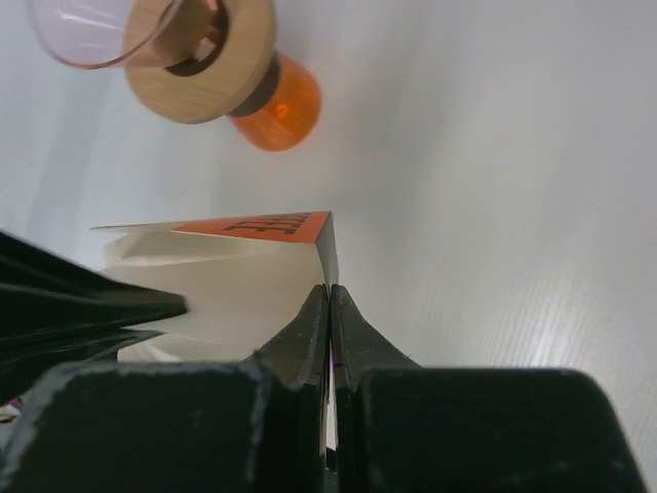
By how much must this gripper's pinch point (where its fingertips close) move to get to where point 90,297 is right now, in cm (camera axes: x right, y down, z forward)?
(-8.0, -0.1, -1.7)

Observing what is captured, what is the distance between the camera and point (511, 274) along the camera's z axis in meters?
0.328

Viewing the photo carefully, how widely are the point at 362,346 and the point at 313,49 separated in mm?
379

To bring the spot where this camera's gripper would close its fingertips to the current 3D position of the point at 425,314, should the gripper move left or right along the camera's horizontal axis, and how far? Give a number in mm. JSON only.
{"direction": "right", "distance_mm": 81}

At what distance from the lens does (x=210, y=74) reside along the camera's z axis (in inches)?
10.48

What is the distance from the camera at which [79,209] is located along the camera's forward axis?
0.482 meters

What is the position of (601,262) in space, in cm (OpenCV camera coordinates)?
(20.8, 1.0, 30.8)

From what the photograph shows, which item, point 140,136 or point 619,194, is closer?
point 619,194

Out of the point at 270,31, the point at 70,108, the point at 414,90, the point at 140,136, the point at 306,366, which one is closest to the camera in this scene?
the point at 306,366

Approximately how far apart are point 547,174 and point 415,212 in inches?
4.34

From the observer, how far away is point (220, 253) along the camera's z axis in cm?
18.3

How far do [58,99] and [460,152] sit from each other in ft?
1.637

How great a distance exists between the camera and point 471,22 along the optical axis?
13.79 inches

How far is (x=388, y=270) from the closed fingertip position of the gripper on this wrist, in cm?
21.7

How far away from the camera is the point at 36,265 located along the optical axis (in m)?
0.144

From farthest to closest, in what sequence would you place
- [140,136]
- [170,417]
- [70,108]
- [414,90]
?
[70,108], [140,136], [414,90], [170,417]

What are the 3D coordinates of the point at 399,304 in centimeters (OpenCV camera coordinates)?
(5.9, 4.9, 35.5)

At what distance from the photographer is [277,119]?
0.354 meters

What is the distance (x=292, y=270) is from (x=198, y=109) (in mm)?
167

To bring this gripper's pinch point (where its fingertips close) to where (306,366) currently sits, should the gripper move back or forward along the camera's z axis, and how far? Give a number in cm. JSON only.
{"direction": "back", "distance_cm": 7.3}

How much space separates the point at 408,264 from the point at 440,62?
0.183m

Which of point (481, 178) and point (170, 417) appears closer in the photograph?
point (170, 417)

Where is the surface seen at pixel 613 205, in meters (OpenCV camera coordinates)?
(0.217, -0.034, 0.308)

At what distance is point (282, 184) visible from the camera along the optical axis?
39.8cm

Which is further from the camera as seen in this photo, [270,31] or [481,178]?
[481,178]

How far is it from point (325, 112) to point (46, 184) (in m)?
0.377

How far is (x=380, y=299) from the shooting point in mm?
361
